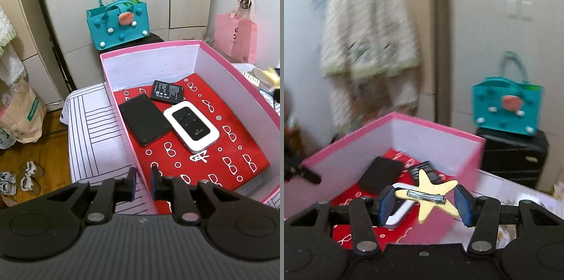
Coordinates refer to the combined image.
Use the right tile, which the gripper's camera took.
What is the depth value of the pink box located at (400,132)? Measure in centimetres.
The depth is 42.5 centimetres.
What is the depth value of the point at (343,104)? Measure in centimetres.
The depth is 100.5 centimetres.
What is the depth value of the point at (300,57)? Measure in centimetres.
The depth is 114.3 centimetres.
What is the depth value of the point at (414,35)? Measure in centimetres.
The depth is 104.6 centimetres.
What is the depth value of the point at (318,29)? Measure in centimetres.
The depth is 114.0 centimetres.
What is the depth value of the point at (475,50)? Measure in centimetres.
The depth is 89.4 centimetres.
